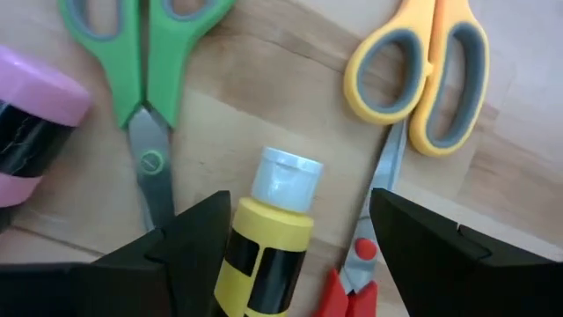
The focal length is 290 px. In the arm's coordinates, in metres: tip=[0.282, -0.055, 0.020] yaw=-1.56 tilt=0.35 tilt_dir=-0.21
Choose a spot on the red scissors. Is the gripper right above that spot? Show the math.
Red scissors: pixel (347, 282)
Going straight down, the gripper lands at: (303, 201)
Error right in the picture: about 0.028 m
Error up in the picture: about -0.045 m
Picture right, in the arm's axes = (cos(yaw), sin(yaw)) = (cos(-1.56), sin(-1.56)) = (0.011, -1.000)
Picture up, in the arm's axes = (-sin(yaw), cos(yaw)) = (1.000, 0.011)
Move = error right * picture right + error up * picture up = 0.028 * (0.011, -1.000) + (-0.045) * (1.000, 0.011) = (-0.045, -0.028) m
New position = tip + move = (0.282, -0.055) + (-0.045, -0.028) = (0.237, -0.083) m
Length of the move = sqrt((-0.045)^2 + (-0.028)^2) = 0.053 m
Lined up (within 0.02 m)? 0.053 >= 0.02, so no
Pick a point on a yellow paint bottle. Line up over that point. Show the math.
Yellow paint bottle: pixel (268, 242)
Going straight down, the gripper lands at: (303, 201)
Error right in the picture: about -0.014 m
Error up in the picture: about -0.015 m
Picture right, in the arm's axes = (cos(yaw), sin(yaw)) = (cos(-1.56), sin(-1.56)) = (0.011, -1.000)
Picture up, in the arm's axes = (-sin(yaw), cos(yaw)) = (1.000, 0.011)
Move = error right * picture right + error up * picture up = -0.014 * (0.011, -1.000) + (-0.015) * (1.000, 0.011) = (-0.015, 0.014) m
New position = tip + move = (0.282, -0.055) + (-0.015, 0.014) = (0.267, -0.041) m
Length of the move = sqrt((-0.015)^2 + 0.014^2) = 0.021 m
Lined up before the move (within 0.02 m)? 0.021 >= 0.02, so no
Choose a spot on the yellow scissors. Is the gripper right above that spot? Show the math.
Yellow scissors: pixel (422, 79)
Going straight down, the gripper lands at: (303, 201)
Error right in the picture: about 0.059 m
Error up in the picture: about 0.055 m
Picture right, in the arm's axes = (cos(yaw), sin(yaw)) = (cos(-1.56), sin(-1.56)) = (0.011, -1.000)
Picture up, in the arm's axes = (-sin(yaw), cos(yaw)) = (1.000, 0.011)
Move = error right * picture right + error up * picture up = 0.059 * (0.011, -1.000) + 0.055 * (1.000, 0.011) = (0.056, -0.058) m
New position = tip + move = (0.282, -0.055) + (0.056, -0.058) = (0.338, -0.113) m
Length of the move = sqrt(0.056^2 + (-0.058)^2) = 0.081 m
Lined up (within 0.02 m)? 0.081 >= 0.02, so no
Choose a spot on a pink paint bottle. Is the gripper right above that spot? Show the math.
Pink paint bottle: pixel (35, 123)
Going straight down, the gripper lands at: (303, 201)
Error right in the picture: about -0.097 m
Error up in the picture: about 0.030 m
Picture right, in the arm's axes = (cos(yaw), sin(yaw)) = (cos(-1.56), sin(-1.56)) = (0.011, -1.000)
Picture up, in the arm's axes = (-sin(yaw), cos(yaw)) = (1.000, 0.011)
Move = error right * picture right + error up * picture up = -0.097 * (0.011, -1.000) + 0.030 * (1.000, 0.011) = (0.029, 0.097) m
New position = tip + move = (0.282, -0.055) + (0.029, 0.097) = (0.311, 0.042) m
Length of the move = sqrt(0.029^2 + 0.097^2) = 0.101 m
Lined up (within 0.02 m)? 0.101 >= 0.02, so no
